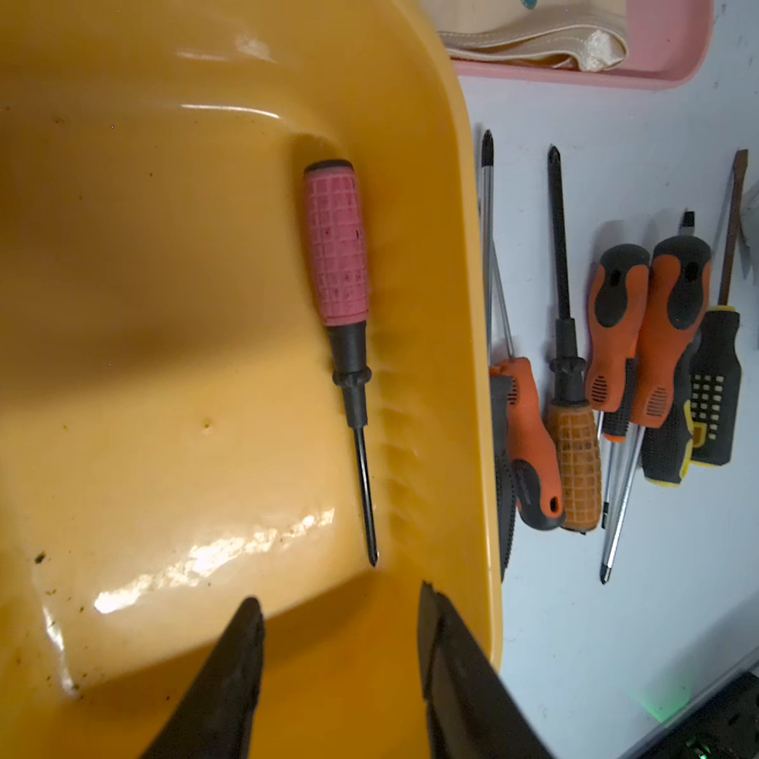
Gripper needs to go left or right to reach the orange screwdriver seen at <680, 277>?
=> right
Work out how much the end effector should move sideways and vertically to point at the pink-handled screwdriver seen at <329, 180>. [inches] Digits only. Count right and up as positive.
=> [-0.2, 3.0]
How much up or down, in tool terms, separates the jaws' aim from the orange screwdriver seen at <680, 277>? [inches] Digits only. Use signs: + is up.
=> 1.1
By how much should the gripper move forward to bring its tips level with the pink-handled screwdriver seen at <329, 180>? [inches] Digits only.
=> 3.9
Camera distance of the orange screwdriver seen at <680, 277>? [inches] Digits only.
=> 8.9
